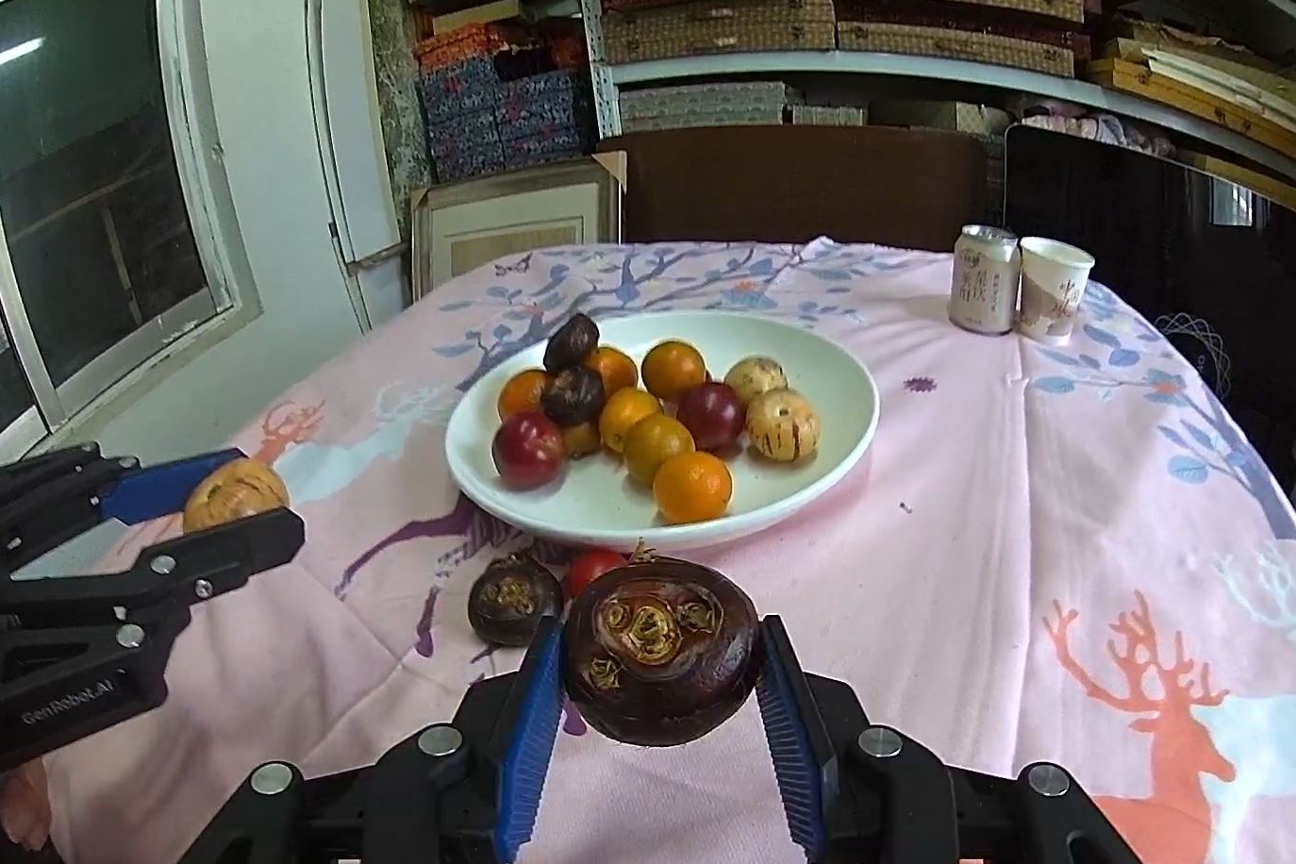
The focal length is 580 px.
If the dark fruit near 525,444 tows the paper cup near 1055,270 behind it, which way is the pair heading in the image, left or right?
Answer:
left
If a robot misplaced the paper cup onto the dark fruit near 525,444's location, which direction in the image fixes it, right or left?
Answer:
right
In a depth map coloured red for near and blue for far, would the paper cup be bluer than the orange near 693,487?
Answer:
yes
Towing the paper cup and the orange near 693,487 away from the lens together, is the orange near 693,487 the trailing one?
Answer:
yes
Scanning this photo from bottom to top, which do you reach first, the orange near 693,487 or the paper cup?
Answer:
the orange
